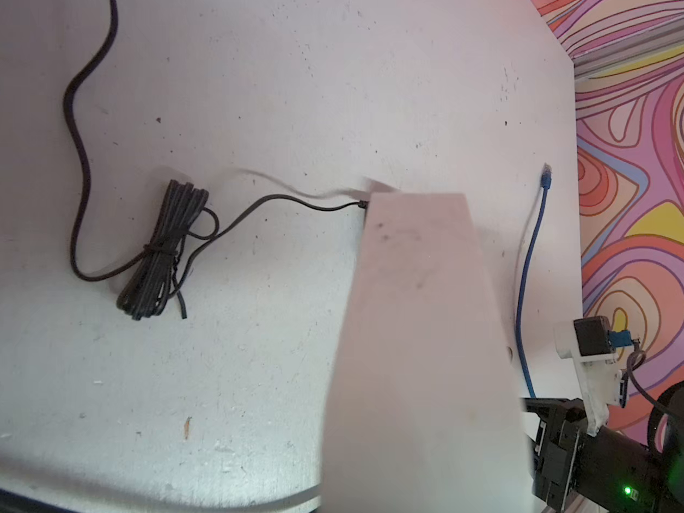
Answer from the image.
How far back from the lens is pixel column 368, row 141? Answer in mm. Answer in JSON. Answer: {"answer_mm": 287}
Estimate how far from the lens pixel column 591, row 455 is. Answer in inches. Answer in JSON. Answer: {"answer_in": 10.6}
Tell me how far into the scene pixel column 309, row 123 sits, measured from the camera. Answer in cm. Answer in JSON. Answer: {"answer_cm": 25.4}
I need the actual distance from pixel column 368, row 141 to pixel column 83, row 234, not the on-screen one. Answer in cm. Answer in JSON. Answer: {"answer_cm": 18.3}
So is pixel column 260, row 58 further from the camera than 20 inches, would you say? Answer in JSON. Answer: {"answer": false}
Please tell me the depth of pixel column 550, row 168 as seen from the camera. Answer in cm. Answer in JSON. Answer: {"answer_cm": 53.2}
